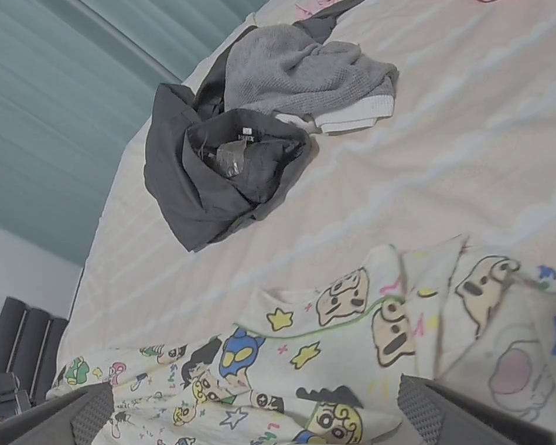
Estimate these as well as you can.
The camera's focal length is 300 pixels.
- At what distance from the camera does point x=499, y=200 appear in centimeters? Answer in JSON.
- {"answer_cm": 18.0}
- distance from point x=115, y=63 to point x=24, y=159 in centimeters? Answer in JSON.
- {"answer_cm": 85.3}
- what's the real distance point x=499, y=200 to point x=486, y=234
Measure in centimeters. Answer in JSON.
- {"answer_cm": 2.6}
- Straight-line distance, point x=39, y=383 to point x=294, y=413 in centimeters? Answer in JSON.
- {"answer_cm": 210.3}
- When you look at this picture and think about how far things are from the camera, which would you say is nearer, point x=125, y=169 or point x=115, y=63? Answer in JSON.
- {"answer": "point x=125, y=169"}
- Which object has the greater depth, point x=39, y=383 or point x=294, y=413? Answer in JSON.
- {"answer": "point x=39, y=383"}
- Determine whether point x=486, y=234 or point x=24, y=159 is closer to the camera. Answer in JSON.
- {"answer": "point x=486, y=234"}
